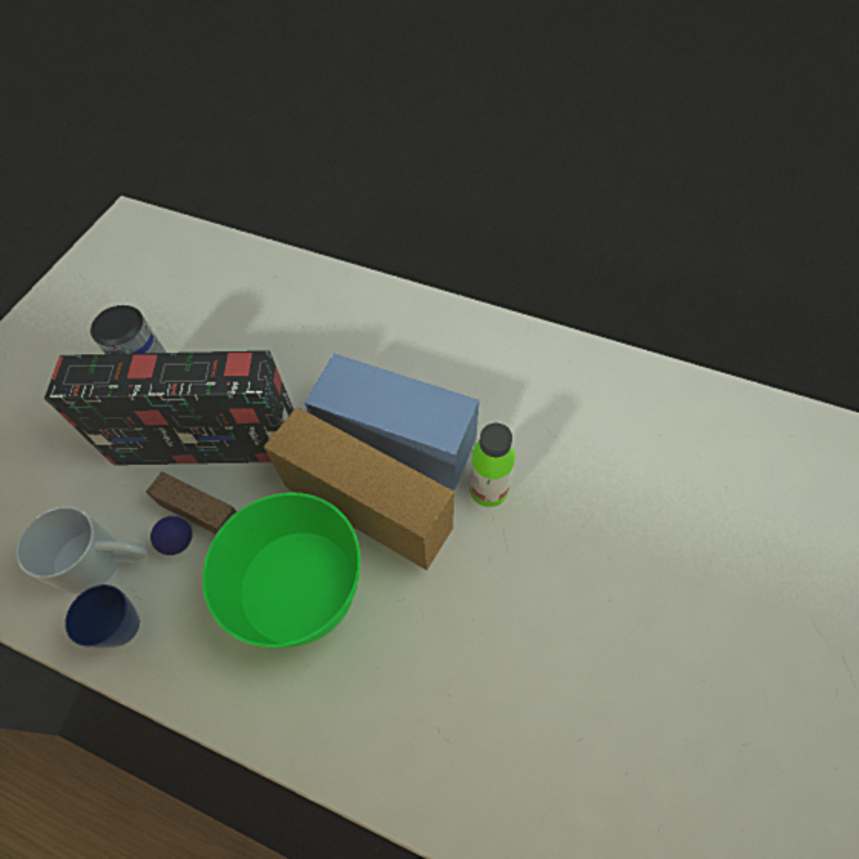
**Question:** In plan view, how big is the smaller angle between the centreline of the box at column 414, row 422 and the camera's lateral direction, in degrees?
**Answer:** 22°.

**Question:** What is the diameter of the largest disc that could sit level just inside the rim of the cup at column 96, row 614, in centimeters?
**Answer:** 5 centimetres.

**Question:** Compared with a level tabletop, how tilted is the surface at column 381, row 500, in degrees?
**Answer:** 1°.

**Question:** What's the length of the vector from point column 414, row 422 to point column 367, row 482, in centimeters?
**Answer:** 8 centimetres.

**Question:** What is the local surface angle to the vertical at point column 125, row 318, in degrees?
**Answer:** 90°.

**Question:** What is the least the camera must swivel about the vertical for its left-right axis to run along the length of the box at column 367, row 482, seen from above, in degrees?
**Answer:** 31°.

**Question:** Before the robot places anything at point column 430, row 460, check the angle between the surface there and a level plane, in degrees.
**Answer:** 90°.

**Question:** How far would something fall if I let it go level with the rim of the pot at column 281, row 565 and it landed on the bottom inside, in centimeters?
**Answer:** 7 centimetres.

